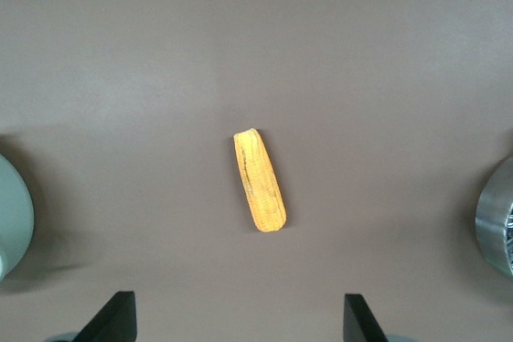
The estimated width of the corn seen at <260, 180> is 0.051 m.
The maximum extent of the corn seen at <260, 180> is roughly 0.151 m.
